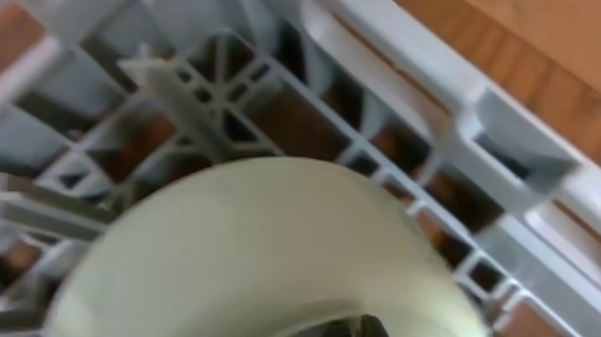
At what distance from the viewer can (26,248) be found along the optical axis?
8.96 inches

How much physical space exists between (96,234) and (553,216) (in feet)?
0.501

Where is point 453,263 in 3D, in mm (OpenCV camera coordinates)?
(63, 39, 199)

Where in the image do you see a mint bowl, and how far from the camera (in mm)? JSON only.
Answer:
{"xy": [226, 258], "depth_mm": 105}

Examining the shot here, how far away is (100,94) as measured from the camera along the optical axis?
0.716 feet

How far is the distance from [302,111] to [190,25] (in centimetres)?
6.1

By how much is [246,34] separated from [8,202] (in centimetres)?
12.0

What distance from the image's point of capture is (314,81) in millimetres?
212

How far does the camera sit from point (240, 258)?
4.12 inches

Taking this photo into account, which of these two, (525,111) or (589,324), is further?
(589,324)

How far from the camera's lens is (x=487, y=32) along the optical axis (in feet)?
0.769

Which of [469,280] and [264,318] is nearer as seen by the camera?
[264,318]

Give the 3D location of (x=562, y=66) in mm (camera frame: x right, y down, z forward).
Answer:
(125, -49, 225)

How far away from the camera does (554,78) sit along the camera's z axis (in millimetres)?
225

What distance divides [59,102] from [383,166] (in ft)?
0.438

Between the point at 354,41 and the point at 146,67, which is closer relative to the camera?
the point at 146,67

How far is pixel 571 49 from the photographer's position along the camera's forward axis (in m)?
0.212

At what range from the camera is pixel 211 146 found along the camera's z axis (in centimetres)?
20.7

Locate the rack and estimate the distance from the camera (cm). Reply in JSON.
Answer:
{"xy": [471, 122], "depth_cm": 13.7}
